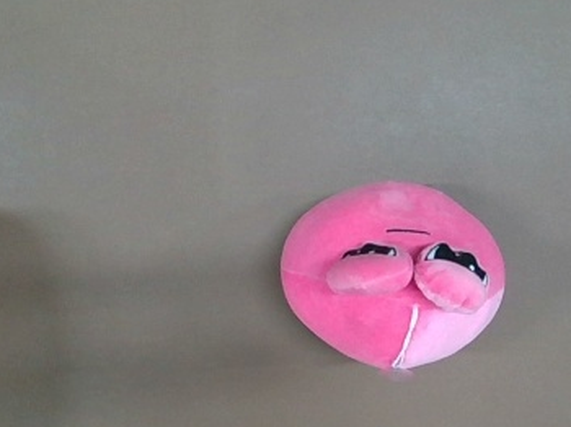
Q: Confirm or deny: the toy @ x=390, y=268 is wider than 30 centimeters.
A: No.
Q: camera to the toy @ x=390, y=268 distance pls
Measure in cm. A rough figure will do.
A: ~44 centimeters.
